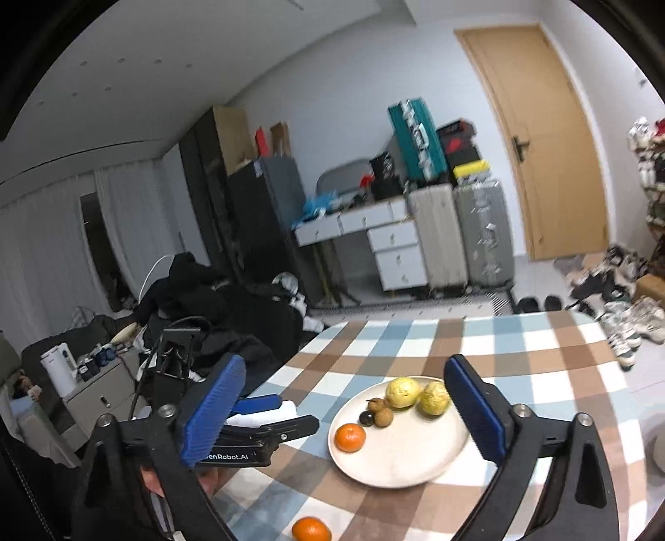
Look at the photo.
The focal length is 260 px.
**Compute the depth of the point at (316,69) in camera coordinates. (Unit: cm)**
232.3

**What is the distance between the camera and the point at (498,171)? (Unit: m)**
2.151

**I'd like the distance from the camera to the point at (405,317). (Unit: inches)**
79.4

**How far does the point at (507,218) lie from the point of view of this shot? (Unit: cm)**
169.9

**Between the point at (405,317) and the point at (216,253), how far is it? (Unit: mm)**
2393

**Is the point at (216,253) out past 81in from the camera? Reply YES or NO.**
YES

